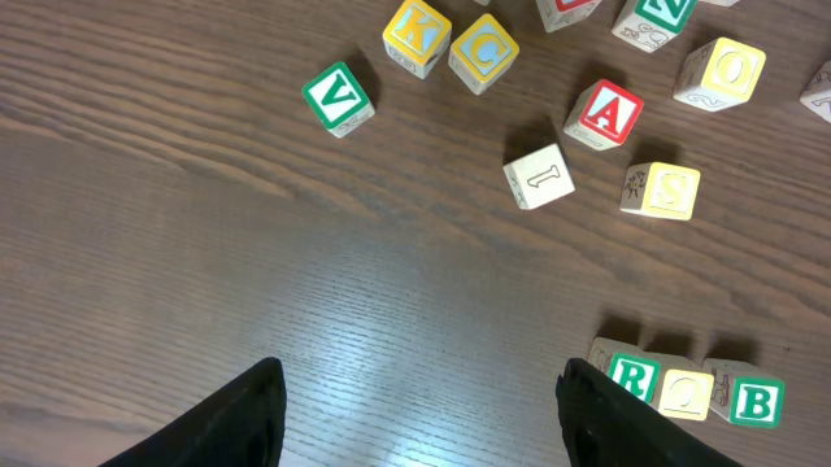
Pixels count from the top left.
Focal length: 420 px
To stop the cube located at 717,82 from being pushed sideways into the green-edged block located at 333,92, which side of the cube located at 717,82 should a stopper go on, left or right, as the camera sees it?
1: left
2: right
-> 1
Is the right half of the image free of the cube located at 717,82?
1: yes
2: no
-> 2
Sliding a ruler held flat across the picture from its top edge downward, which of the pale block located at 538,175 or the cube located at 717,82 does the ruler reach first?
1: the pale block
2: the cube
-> 2
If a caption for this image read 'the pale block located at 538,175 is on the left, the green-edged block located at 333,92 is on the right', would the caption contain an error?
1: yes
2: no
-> 1
